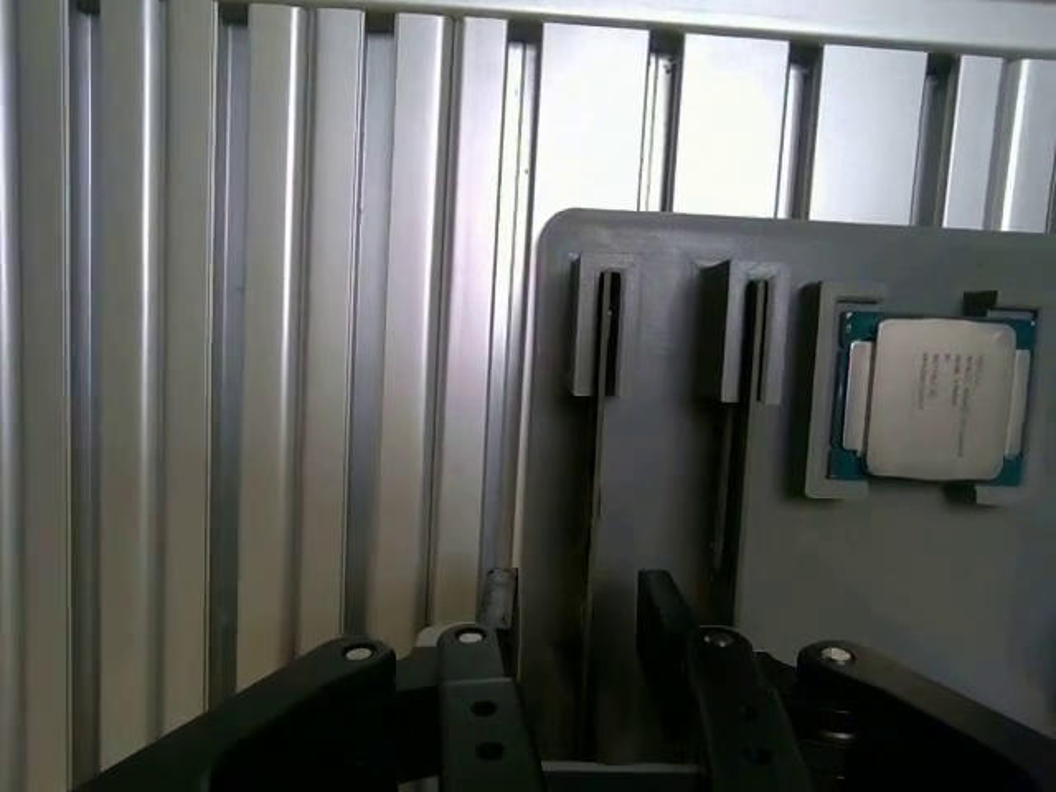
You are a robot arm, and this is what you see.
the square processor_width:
51 millimeters.
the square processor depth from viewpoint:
169 millimeters.
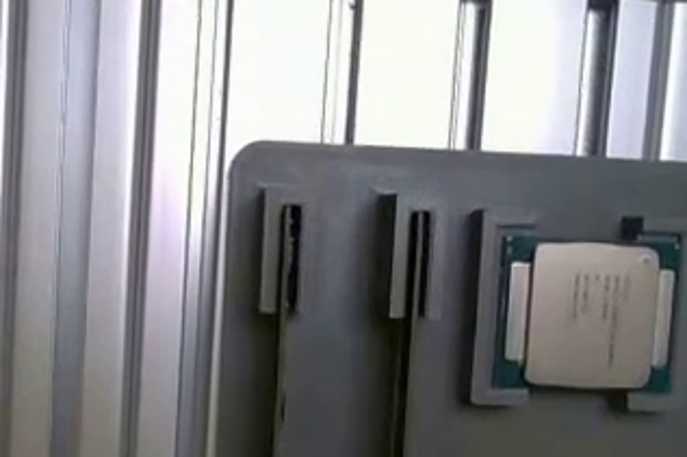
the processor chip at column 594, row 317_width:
39 millimeters.
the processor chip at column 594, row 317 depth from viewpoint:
248 millimeters.
